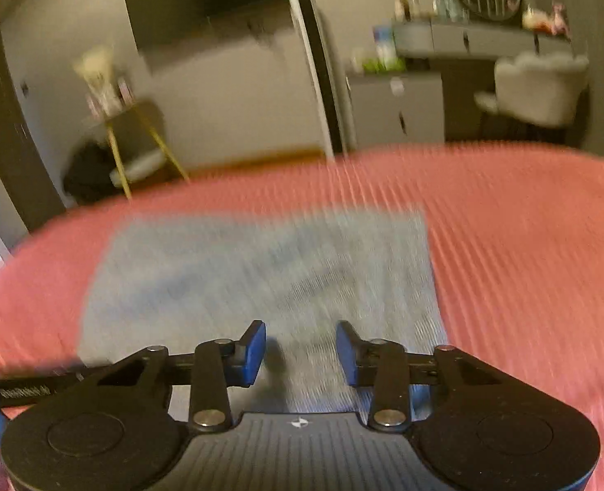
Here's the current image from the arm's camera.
Input: Which one is more distant from the lens: point <549, 183> or point <534, 264>?
Output: Point <549, 183>.
Input: Distance of point <460, 214> from the lens?
Output: 34.2 cm.
Input: I want to know how far point <437, 128> is from the camera.
Output: 118.2 cm.
Input: Say the depth of point <65, 174>.
Output: 150.0 cm.
Input: Calculate the distance from point <65, 174> to point <549, 183>.
Output: 223.6 cm.
Input: What is the distance between the camera and point <281, 66>?
Output: 151.3 cm.
